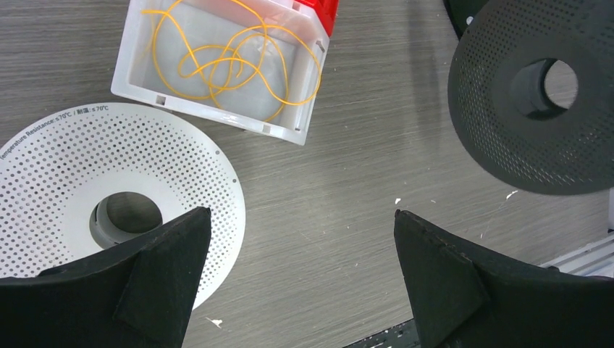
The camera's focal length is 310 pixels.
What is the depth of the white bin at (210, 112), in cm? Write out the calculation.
Physical size ~ 18.2 cm
Edges: (125, 26), (322, 73)
Apparent size = sqrt((322 - 125)**2 + (73 - 26)**2) = 203 px
Distance = focal length * physical size / apparent size = 310 * 18.2 / 203 = 27.8 cm
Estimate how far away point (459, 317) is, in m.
0.086
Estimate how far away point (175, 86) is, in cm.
31.7
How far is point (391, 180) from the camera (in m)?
0.432
